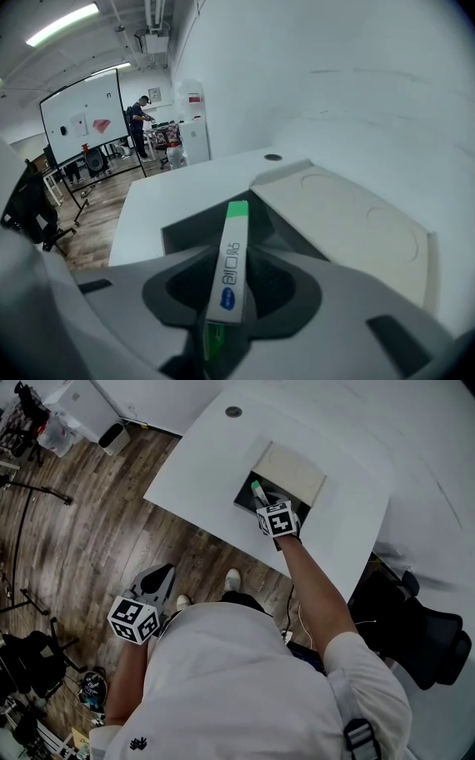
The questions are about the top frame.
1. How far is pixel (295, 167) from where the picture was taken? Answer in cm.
roughly 19.1 centimeters
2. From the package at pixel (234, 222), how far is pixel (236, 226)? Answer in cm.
roughly 0.5 centimeters
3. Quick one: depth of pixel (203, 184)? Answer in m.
roughly 0.310 meters
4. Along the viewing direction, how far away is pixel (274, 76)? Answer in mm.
roughly 406 millimeters
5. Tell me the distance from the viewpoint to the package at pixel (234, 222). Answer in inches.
roughly 4.6 inches
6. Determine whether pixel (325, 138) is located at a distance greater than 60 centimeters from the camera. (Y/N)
N
